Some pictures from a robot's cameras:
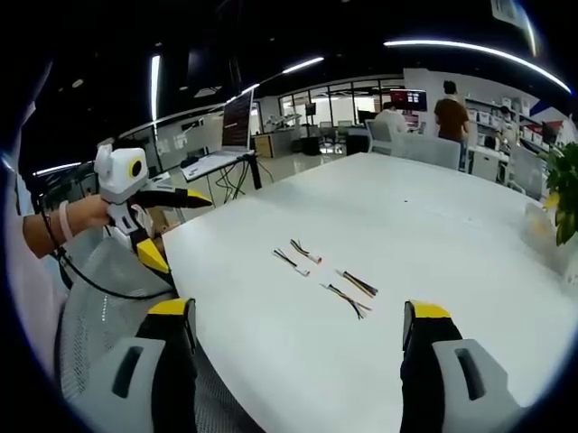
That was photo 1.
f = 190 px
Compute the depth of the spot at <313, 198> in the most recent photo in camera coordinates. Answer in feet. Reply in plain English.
The depth of the spot at <313, 198> in the most recent photo is 2.0 ft.
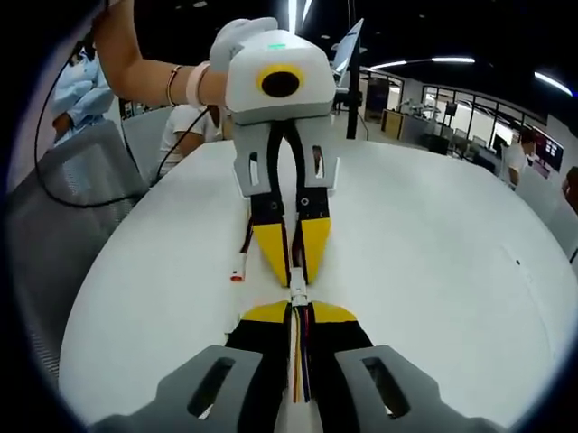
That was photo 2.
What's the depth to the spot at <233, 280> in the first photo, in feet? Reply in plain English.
Along the camera's viewing axis, the spot at <233, 280> in the first photo is 1.1 ft out.
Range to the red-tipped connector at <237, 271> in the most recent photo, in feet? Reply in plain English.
The red-tipped connector at <237, 271> in the most recent photo appears at a camera distance of 0.5 ft.
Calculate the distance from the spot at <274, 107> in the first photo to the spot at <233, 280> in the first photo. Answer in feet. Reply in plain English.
The spot at <233, 280> in the first photo lies at a distance from the spot at <274, 107> in the first photo of about 20.7 ft.
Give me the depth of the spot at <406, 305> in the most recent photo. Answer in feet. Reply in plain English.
The estimated depth of the spot at <406, 305> in the most recent photo from the camera is 0.4 ft.
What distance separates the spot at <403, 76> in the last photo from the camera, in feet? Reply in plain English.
The spot at <403, 76> in the last photo is at a depth of 12.7 ft.
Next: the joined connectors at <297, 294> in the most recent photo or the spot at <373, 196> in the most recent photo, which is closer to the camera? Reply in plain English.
The nearer to the camera, of the joined connectors at <297, 294> in the most recent photo and the spot at <373, 196> in the most recent photo, is the joined connectors at <297, 294> in the most recent photo.
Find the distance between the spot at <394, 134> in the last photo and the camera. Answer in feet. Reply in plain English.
Looking through the camera, the spot at <394, 134> in the last photo is about 12.8 ft away.
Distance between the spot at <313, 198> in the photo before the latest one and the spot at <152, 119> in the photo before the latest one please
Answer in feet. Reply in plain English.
The actual distance between the spot at <313, 198> in the photo before the latest one and the spot at <152, 119> in the photo before the latest one is close to 21.0 ft.
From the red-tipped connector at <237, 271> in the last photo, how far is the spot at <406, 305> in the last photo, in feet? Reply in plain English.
The actual distance between the red-tipped connector at <237, 271> in the last photo and the spot at <406, 305> in the last photo is close to 0.5 ft.
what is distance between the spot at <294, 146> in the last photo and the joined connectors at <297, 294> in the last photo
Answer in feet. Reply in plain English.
The spot at <294, 146> in the last photo and the joined connectors at <297, 294> in the last photo sit about 0.4 ft from each other.
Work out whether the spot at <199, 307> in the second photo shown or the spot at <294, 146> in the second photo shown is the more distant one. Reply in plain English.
Of the spot at <199, 307> in the second photo shown and the spot at <294, 146> in the second photo shown, the one sitting further away is the spot at <294, 146> in the second photo shown.
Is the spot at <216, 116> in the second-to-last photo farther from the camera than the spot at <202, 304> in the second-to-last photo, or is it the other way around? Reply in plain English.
Of the spot at <216, 116> in the second-to-last photo and the spot at <202, 304> in the second-to-last photo, the one with the larger depth is the spot at <216, 116> in the second-to-last photo.
